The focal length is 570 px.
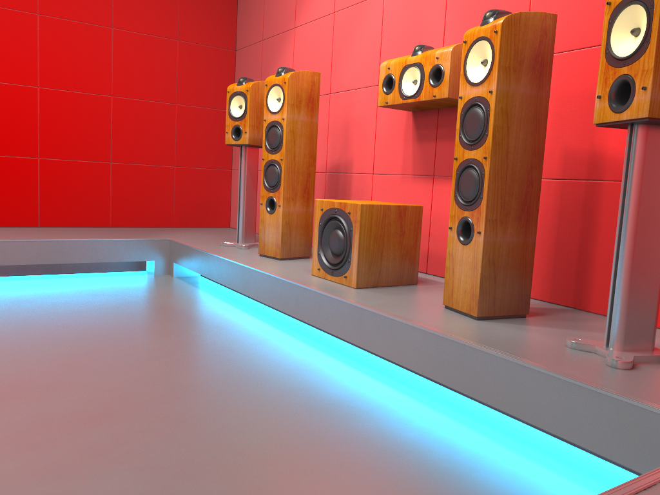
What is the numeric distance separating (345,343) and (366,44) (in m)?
1.81

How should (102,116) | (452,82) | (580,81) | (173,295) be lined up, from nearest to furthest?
(580,81), (452,82), (173,295), (102,116)

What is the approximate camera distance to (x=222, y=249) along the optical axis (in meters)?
3.47

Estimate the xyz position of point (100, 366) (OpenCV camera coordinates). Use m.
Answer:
(-0.81, 0.42, 2.02)

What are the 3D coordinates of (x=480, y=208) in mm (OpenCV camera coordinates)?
(508, -132, 1928)

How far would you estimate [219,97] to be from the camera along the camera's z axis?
4801 mm

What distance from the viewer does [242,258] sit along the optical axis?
123 inches

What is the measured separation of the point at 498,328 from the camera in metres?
1.85

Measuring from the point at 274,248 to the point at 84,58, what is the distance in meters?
2.30

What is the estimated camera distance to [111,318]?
8.84ft

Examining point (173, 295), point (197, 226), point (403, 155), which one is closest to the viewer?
point (403, 155)

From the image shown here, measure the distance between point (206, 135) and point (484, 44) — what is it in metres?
3.26

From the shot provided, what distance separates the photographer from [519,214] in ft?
6.43

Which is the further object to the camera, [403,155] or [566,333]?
[403,155]

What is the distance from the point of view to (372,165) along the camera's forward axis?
330 cm

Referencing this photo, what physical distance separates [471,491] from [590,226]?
126cm

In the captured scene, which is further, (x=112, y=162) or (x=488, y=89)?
(x=112, y=162)

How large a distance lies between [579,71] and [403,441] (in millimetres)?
1566

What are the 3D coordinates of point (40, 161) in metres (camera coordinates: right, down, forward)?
(-2.09, -0.62, 4.13)

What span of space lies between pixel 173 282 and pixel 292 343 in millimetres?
1493

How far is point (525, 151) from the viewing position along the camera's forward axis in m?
1.94

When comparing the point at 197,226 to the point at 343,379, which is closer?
the point at 343,379

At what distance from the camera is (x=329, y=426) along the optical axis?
163 cm
